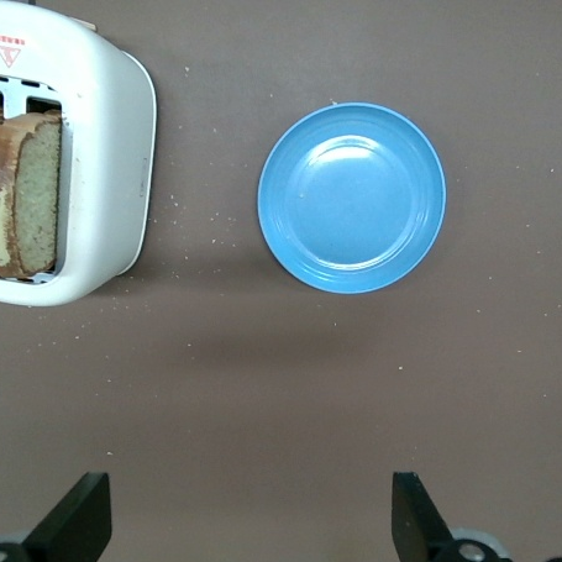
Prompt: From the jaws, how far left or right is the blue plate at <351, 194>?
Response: right 8.4 centimeters

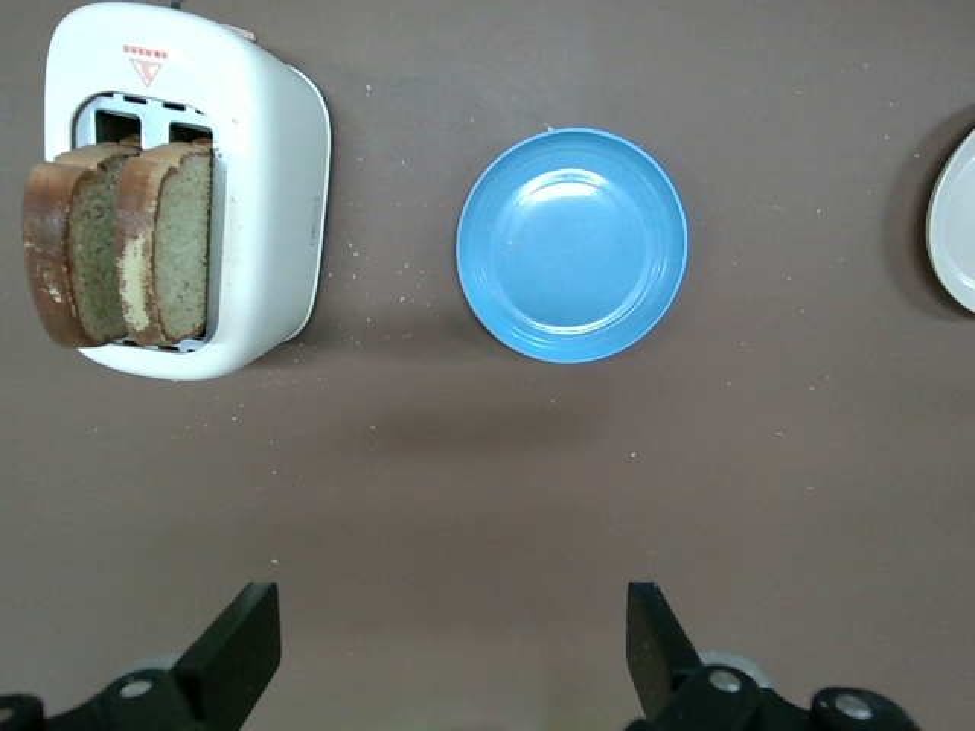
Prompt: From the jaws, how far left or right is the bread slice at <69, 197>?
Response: left 19.7 centimeters

